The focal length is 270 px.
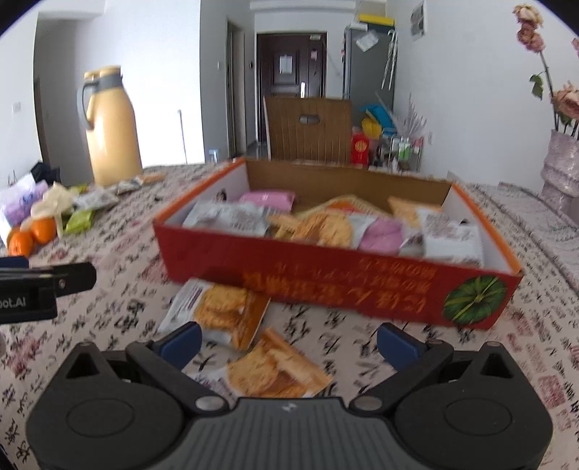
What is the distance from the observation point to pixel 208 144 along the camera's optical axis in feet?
8.500

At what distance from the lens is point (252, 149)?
3.822m

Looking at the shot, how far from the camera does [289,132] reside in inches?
40.97

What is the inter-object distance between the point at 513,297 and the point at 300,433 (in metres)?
0.316

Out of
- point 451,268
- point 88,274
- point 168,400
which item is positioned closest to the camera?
point 168,400

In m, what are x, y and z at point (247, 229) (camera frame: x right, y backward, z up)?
(-0.039, -0.242, 0.029)

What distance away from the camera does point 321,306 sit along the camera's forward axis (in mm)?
231

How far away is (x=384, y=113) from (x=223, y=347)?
102.81 inches

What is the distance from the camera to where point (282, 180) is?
0.394 m

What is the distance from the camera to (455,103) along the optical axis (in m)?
1.123

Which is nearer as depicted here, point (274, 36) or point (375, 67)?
point (375, 67)

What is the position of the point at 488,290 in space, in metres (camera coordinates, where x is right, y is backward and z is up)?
(0.157, -0.171, -0.023)

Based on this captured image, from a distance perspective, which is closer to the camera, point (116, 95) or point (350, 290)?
point (350, 290)

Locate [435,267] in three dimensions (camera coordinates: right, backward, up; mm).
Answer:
(103, -172, -4)

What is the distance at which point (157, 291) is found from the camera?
0.796 ft

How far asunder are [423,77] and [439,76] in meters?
0.317

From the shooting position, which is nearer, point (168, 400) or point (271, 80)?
point (168, 400)

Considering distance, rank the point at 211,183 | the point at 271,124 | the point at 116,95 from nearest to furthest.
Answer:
the point at 211,183 < the point at 116,95 < the point at 271,124

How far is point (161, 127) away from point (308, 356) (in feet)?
9.704

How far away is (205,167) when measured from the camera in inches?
23.75

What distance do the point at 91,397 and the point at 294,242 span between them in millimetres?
157

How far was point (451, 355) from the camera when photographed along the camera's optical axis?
0.245ft

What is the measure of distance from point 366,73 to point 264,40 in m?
2.330
